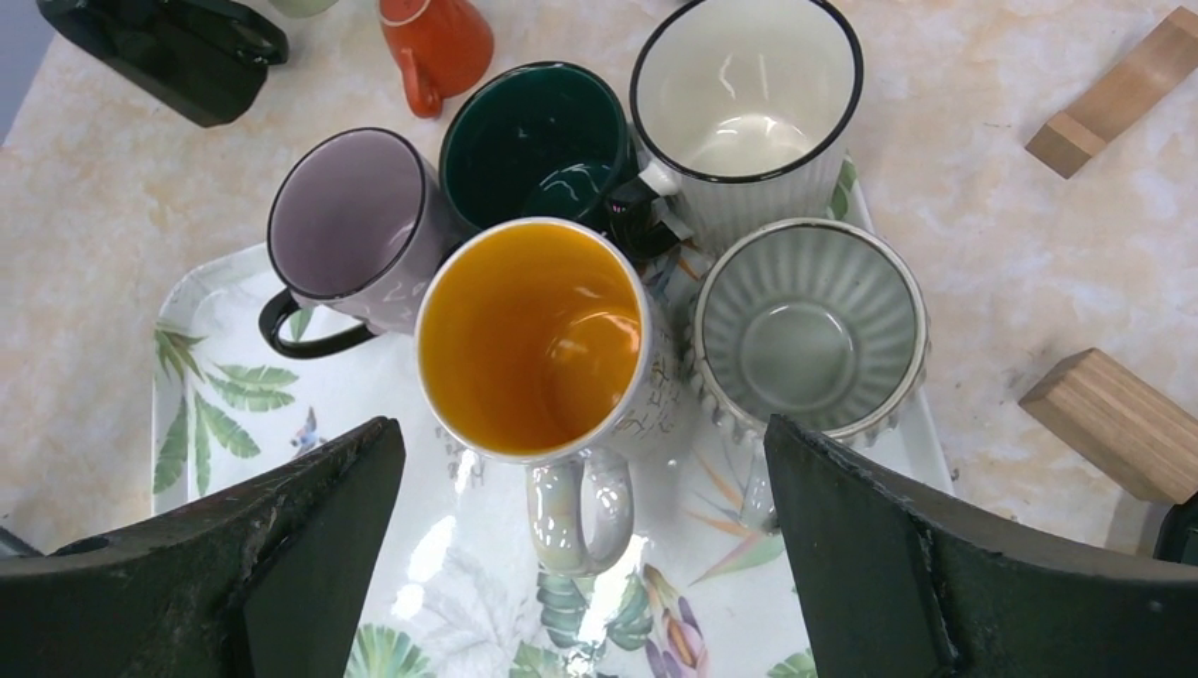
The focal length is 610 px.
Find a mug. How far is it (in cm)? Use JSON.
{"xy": [363, 232], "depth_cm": 33.3}
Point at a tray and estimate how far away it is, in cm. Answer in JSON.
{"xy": [468, 615], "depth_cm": 32.3}
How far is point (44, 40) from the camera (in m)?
0.537
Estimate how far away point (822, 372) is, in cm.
29.6
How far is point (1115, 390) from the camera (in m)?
0.243
